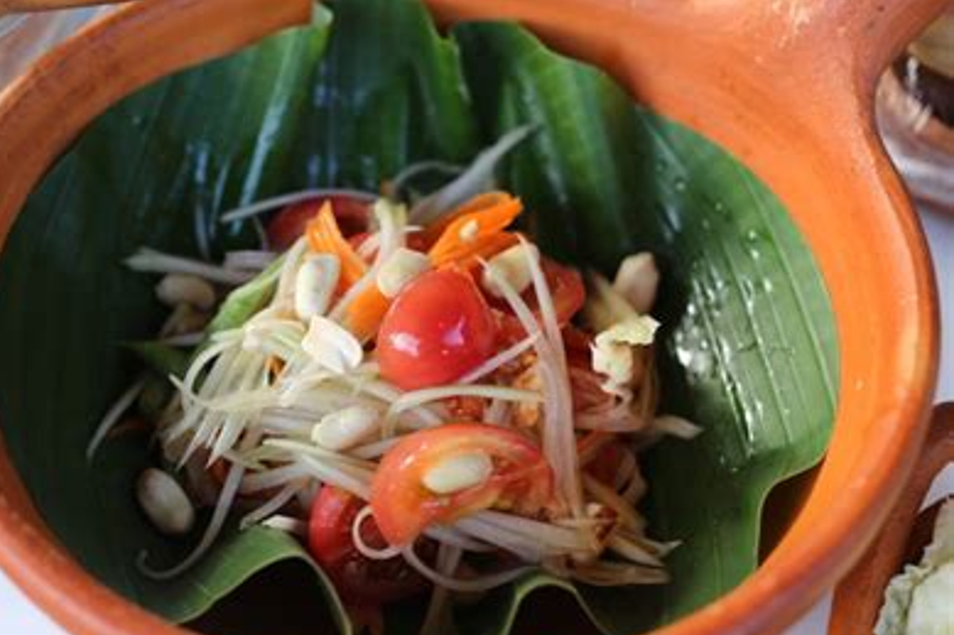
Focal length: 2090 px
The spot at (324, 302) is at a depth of 0.445 m.
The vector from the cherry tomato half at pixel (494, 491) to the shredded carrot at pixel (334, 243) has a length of 0.071 m.
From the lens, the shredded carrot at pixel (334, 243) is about 0.454 m away.
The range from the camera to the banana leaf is 0.502 m.
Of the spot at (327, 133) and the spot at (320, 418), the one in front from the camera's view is the spot at (320, 418).
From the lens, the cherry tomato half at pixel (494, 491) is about 0.415 m away.
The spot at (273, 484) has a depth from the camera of 0.437 m.
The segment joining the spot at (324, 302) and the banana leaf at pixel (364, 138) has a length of 0.070 m.
